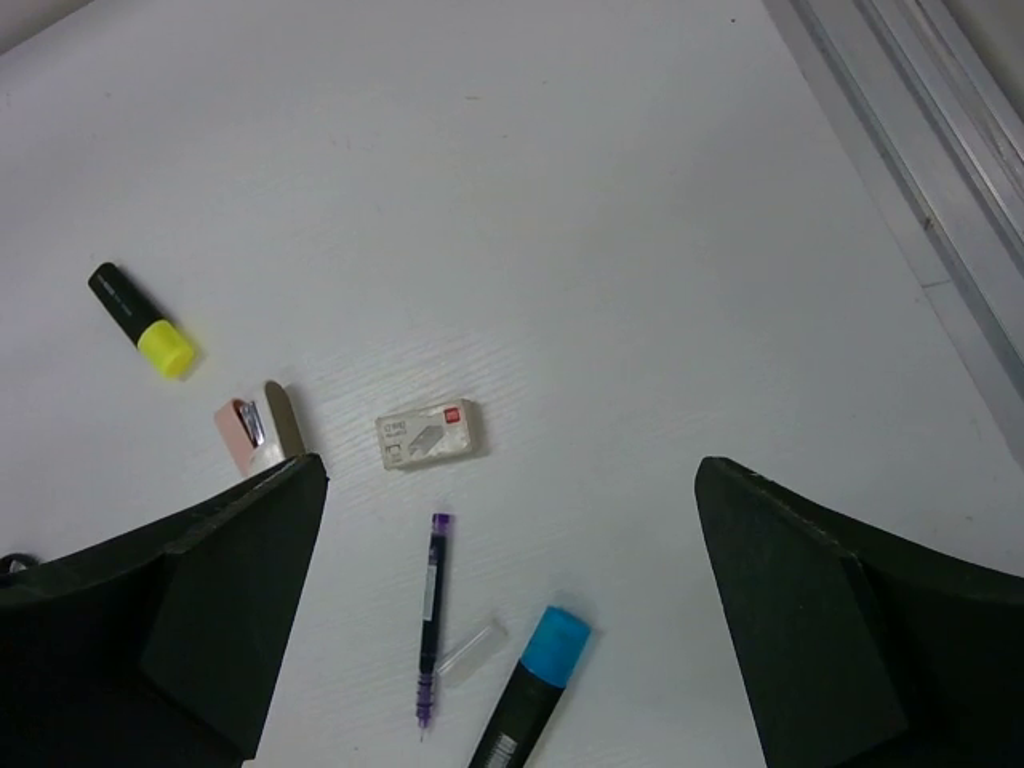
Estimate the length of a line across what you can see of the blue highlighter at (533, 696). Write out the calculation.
Real size ≈ 2.6 cm
Endpoints: (508, 683), (555, 707)
Size in the image = √((555 - 508)² + (707 - 683)²) = 53 px
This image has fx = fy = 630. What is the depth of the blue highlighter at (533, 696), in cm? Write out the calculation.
Depth = focal length × real size / size in the image = 630 × 2.6 / 53 = 30.9 cm
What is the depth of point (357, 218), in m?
0.405
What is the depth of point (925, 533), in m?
0.300
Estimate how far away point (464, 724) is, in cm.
33.7
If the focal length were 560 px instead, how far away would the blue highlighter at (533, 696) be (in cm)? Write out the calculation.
Depth = focal length × real size / size in the image = 560 × 2.6 / 53 = 27.5 cm
